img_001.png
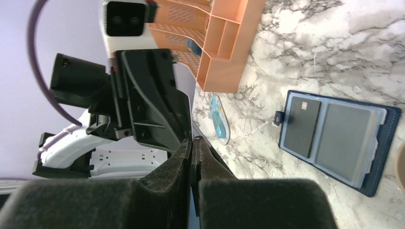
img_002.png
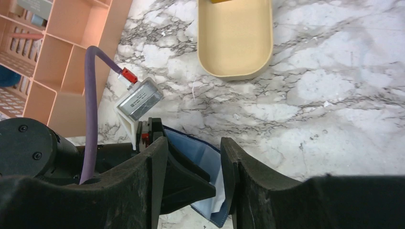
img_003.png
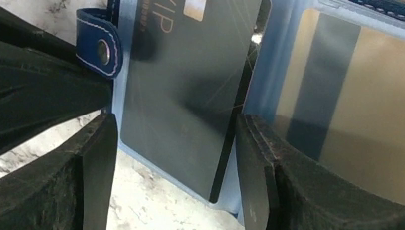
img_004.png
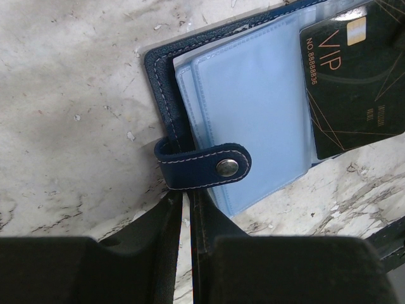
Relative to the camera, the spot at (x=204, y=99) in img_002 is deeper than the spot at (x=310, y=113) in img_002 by 5.1 cm.
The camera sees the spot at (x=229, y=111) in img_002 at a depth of 31.9 cm.
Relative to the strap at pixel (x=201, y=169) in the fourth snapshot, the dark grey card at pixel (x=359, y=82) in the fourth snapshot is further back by 2.3 cm.
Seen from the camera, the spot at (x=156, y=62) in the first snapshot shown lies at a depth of 22.0 cm.
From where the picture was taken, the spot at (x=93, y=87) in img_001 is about 26.8 cm away.
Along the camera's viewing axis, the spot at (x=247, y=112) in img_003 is 15.4 cm out.
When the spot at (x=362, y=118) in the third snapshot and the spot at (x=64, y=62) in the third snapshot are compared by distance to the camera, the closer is the spot at (x=362, y=118) in the third snapshot.
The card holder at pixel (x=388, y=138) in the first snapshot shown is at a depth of 21.6 cm.
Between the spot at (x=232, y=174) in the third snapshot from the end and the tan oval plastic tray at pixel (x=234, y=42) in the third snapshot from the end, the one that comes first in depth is the spot at (x=232, y=174) in the third snapshot from the end.
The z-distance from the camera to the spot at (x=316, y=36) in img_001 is 30.6 cm.
